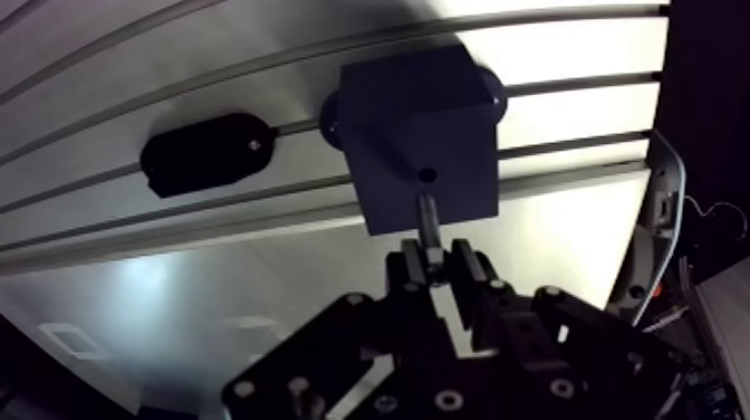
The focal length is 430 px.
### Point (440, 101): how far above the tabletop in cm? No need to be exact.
6

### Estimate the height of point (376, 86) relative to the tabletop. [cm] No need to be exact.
4

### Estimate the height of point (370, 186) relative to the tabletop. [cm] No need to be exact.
7

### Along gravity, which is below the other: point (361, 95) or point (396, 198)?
point (361, 95)

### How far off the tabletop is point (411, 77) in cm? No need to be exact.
3

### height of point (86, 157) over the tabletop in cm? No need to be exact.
0

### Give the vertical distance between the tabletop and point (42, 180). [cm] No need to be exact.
0

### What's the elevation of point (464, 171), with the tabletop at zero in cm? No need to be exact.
7

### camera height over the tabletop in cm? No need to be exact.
24

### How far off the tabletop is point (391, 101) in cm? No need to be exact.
5

